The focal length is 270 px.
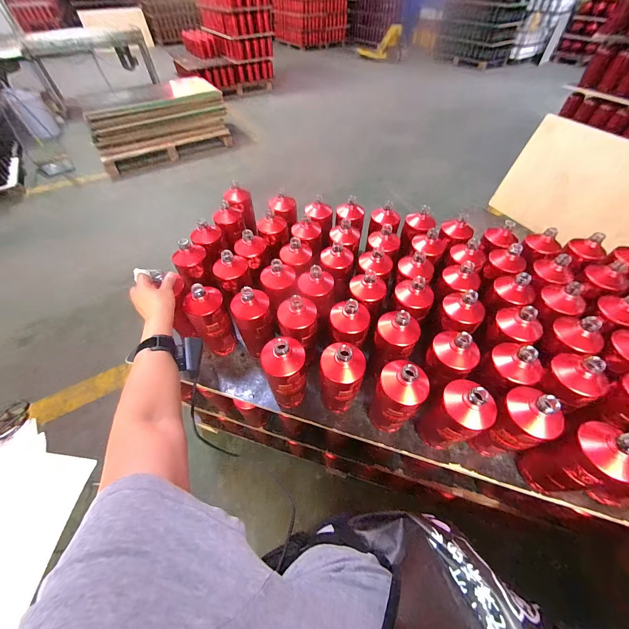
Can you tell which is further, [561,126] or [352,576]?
[561,126]

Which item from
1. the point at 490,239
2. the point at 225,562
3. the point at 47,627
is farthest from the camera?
the point at 490,239

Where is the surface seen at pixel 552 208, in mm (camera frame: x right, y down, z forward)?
(1491, -667, 1696)

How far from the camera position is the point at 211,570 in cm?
18.9

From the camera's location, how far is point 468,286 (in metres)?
0.604

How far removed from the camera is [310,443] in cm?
83.3

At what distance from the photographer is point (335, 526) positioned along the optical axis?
0.416 meters

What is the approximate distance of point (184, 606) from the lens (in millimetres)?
160

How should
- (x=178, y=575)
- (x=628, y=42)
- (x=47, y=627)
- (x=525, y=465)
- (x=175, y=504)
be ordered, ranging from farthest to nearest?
(x=628, y=42) → (x=525, y=465) → (x=175, y=504) → (x=178, y=575) → (x=47, y=627)

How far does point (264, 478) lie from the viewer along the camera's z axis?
1017mm

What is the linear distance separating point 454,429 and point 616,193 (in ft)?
6.387

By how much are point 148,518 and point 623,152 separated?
230.2cm

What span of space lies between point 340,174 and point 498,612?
2701mm

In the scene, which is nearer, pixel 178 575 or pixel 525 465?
pixel 178 575

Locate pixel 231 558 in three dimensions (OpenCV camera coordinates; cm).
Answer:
(-6.3, 18.6, 20.6)

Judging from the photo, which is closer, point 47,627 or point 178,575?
point 47,627

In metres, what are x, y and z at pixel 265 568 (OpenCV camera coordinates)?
(-0.039, 0.202, 0.214)

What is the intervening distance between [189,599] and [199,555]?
1.28 inches

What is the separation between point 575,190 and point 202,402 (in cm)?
224.7

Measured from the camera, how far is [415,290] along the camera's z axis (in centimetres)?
57.0

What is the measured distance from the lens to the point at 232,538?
226mm

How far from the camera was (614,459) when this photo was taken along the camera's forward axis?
14.97 inches

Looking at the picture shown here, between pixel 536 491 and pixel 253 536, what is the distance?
88.4cm
